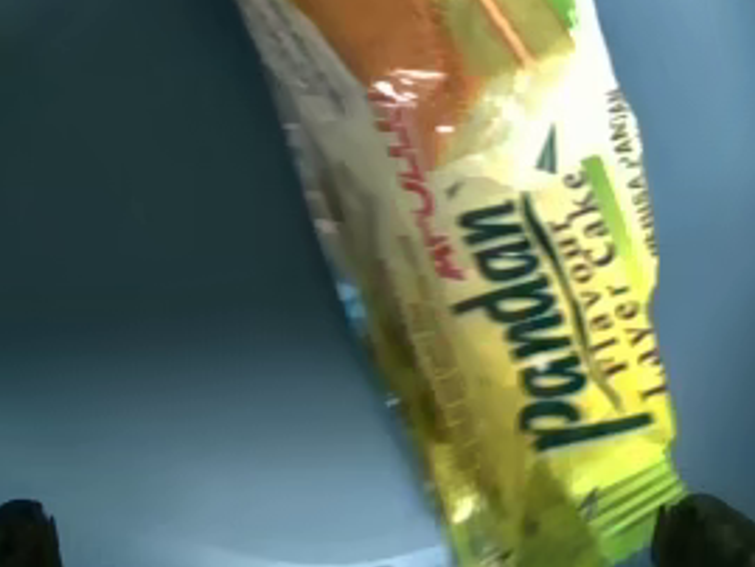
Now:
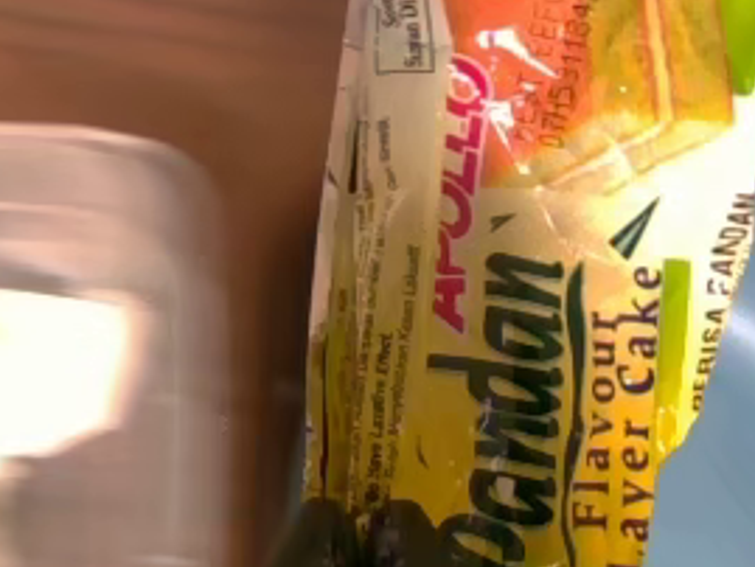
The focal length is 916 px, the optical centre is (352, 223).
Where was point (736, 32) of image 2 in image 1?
moved
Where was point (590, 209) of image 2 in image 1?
moved
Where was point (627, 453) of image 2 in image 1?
moved
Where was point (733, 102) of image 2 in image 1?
moved
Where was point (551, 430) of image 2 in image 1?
moved
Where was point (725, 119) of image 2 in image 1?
moved
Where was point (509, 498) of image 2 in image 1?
moved
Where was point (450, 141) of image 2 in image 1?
moved
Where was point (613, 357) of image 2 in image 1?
moved
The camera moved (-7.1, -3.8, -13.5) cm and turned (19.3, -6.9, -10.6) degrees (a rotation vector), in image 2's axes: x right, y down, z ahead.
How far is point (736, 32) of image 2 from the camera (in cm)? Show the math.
Same point in image 1: it moved, so can't triangulate
Estimated depth ≈ 8.7 cm
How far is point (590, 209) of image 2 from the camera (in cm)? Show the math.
Same point in image 1: it moved, so can't triangulate
Estimated depth ≈ 8.4 cm
